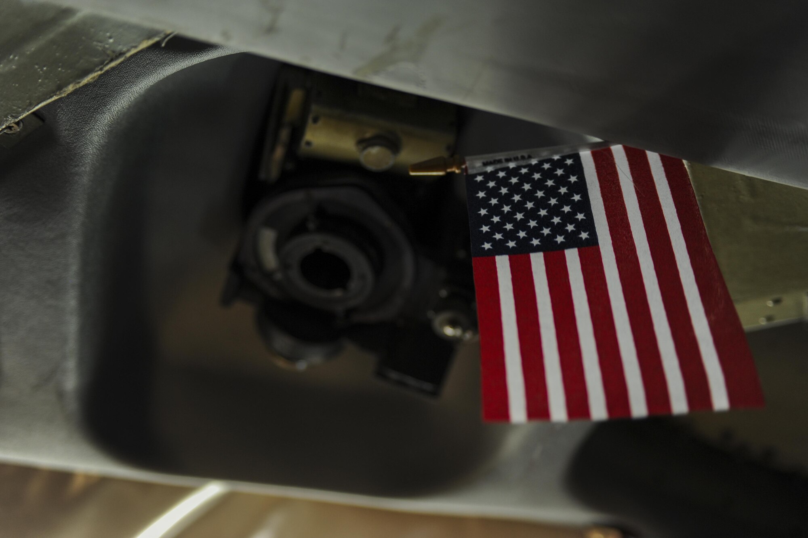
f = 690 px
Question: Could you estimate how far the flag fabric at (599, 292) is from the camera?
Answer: Close to 329 mm.

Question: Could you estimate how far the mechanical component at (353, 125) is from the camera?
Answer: Close to 423 mm.

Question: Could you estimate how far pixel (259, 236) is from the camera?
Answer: Close to 506 mm.

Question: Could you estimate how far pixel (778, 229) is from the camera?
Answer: Close to 384 mm.

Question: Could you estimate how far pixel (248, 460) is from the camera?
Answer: Close to 549 mm.

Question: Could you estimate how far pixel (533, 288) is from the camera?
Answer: Close to 332 mm.

